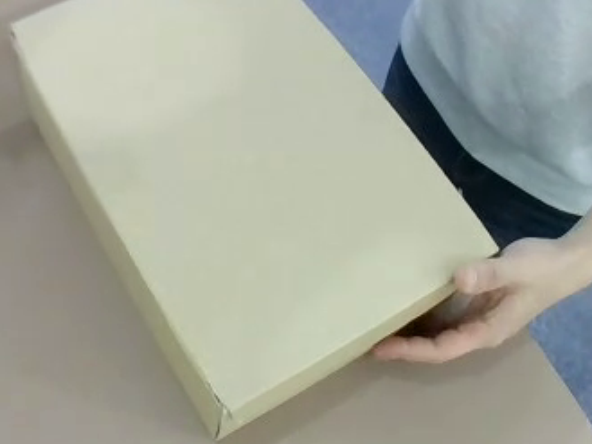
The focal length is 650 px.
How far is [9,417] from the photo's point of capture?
440 millimetres

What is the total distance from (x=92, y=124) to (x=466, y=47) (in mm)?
399

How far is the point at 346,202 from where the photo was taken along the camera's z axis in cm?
42.3

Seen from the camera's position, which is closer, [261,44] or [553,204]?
[261,44]

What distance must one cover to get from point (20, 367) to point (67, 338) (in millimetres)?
43

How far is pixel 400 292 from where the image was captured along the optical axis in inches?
15.75

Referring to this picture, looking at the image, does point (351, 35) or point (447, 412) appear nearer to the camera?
point (447, 412)

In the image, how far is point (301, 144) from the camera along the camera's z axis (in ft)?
1.439

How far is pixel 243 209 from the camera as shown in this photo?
41.1 centimetres

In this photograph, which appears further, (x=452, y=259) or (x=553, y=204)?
(x=553, y=204)

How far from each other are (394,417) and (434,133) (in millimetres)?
418

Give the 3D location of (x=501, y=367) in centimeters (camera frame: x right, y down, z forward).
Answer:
(17.3, 11.9, 51.8)

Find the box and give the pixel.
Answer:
[236,178]

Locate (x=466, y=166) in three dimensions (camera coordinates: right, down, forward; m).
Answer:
(0.205, -0.069, 0.766)

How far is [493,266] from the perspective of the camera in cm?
41.7

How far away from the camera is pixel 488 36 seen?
60.8cm

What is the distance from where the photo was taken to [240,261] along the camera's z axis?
1.295 ft
